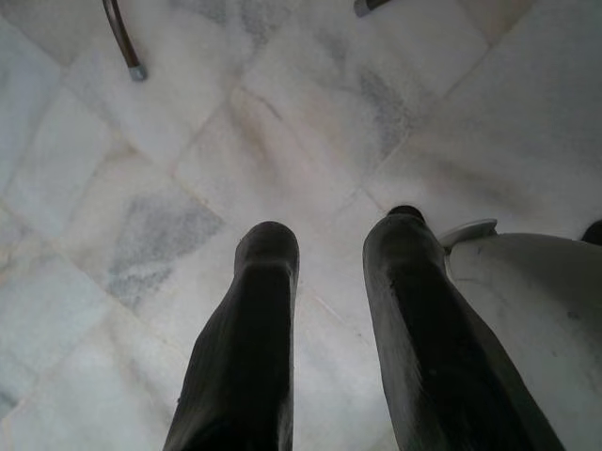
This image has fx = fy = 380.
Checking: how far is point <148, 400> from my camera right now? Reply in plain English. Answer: Somewhere near 68.5 cm.
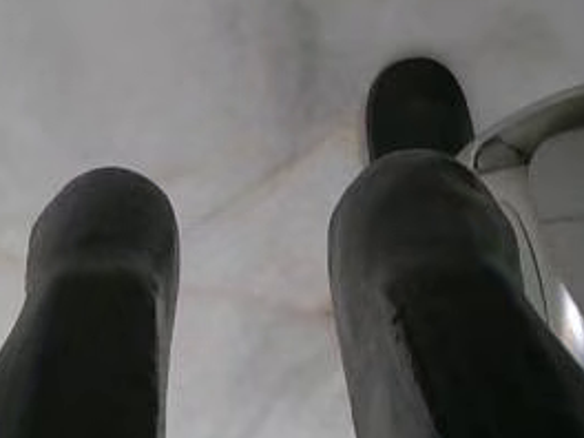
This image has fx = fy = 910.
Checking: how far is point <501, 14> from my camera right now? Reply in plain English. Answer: Somewhere near 59.9 cm.
